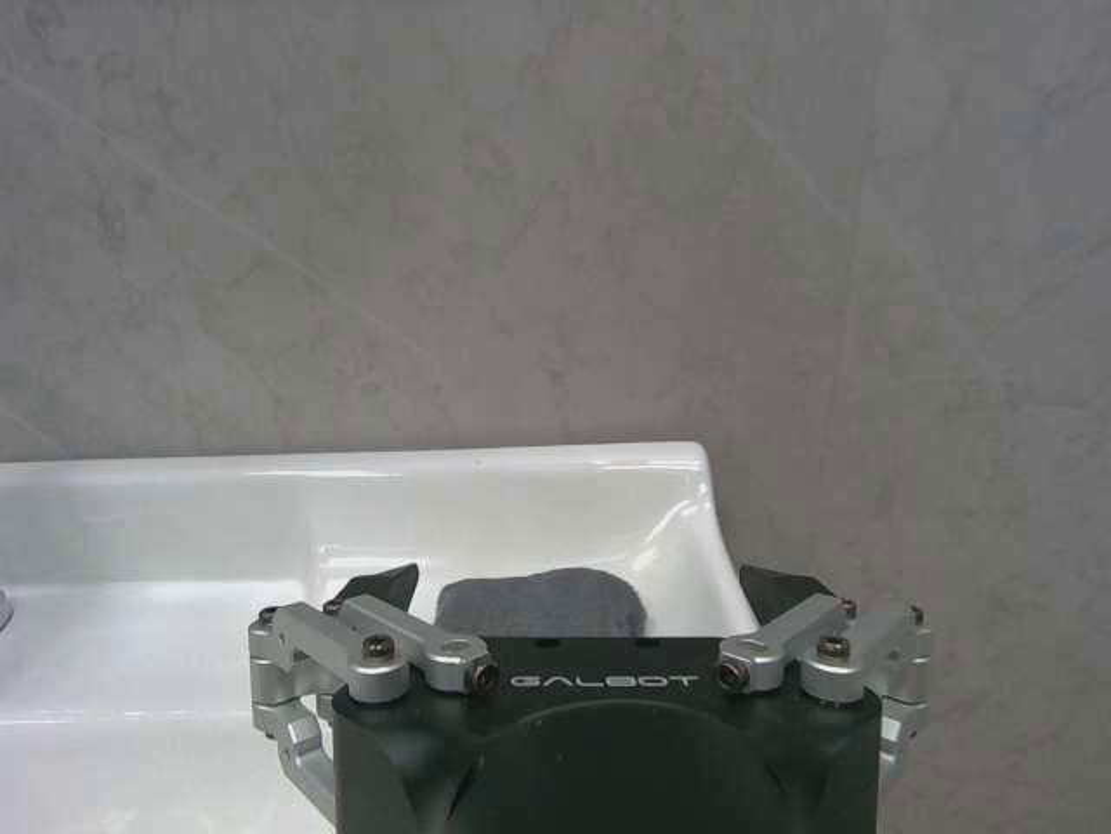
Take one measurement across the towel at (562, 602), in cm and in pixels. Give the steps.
Real span ≈ 9.3 cm
Edges: (438, 605), (641, 601)
Span in the image = √((641 − 438)² + (605 − 601)²) = 203 px
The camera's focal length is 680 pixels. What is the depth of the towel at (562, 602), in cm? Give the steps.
Depth = focal length × real span ÷ span in the image = 680 × 9.3 ÷ 203 = 31.2 cm
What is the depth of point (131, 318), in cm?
35.1
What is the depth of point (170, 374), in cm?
36.4
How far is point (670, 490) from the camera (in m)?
0.36
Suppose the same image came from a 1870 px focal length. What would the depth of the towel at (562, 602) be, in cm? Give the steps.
Depth = focal length × real span ÷ span in the image = 1870 × 9.3 ÷ 203 = 85.7 cm
